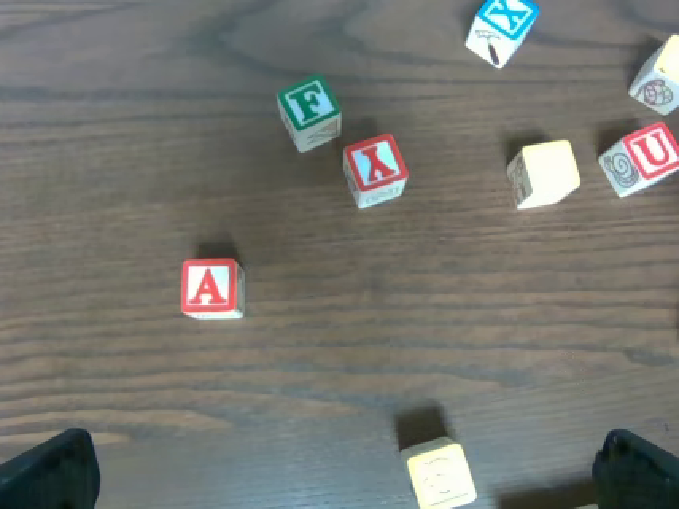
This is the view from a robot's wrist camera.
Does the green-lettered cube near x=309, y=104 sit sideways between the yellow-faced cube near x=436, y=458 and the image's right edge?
no

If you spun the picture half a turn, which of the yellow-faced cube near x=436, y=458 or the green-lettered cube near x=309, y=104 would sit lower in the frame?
the green-lettered cube

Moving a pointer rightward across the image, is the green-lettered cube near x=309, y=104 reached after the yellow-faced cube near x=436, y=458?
no

